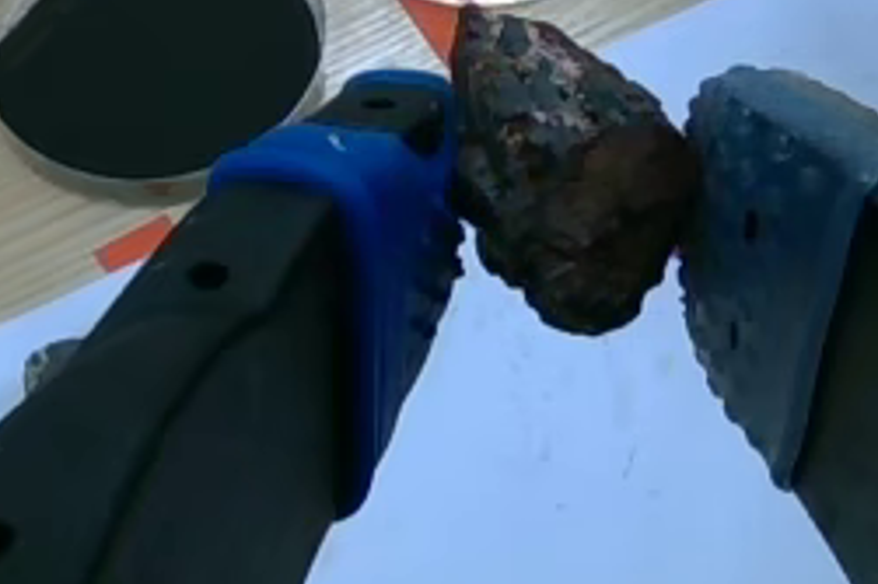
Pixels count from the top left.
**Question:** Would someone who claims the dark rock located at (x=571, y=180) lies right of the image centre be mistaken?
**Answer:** no

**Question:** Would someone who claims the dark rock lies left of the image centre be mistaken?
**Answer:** yes

